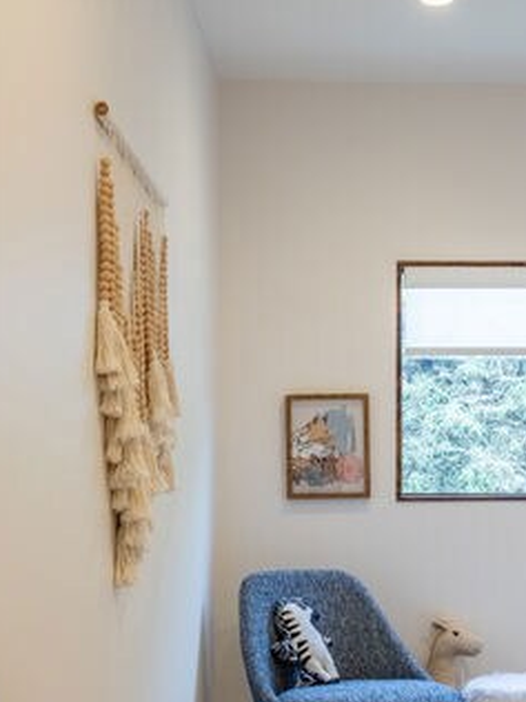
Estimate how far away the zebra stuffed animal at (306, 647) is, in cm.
405.5
